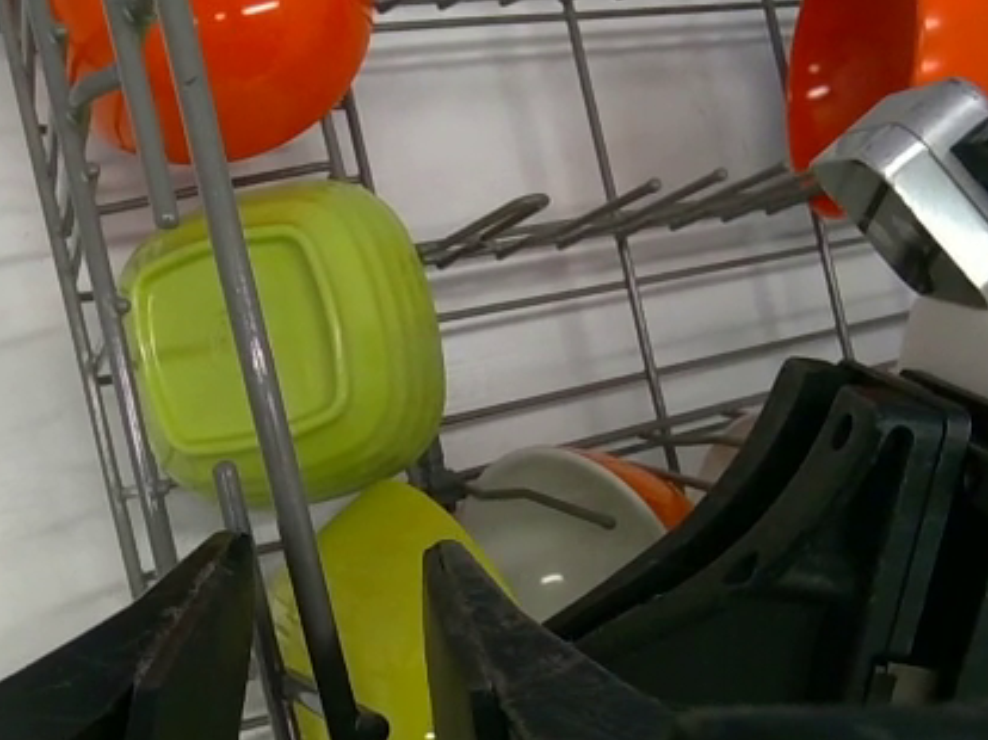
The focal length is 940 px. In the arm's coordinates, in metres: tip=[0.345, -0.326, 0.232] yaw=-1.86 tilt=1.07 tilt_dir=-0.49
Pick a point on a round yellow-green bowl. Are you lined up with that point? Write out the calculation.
Round yellow-green bowl: pixel (378, 540)
Going straight down, the gripper lands at: (169, 571)
Offset right in the image ~ 0.041 m
Offset up in the image ~ 0.006 m
Image right, in the arm's axes = (cos(yaw), sin(yaw)) = (cos(-1.86), sin(-1.86)) = (-0.285, -0.958)
Image up, in the arm's axes = (-sin(yaw), cos(yaw)) = (0.958, -0.285)
Move = offset right * image right + offset up * image up = 0.041 * (-0.285, -0.958) + 0.006 * (0.958, -0.285) = (-0.006, -0.041) m
Target = tip + move = (0.345, -0.326) + (-0.006, -0.041) = (0.339, -0.367) m
Length of the move = sqrt((-0.006)**2 + (-0.041)**2) = 0.041 m
Lined up (within 0.02 m)? 0.041 >= 0.02, so no
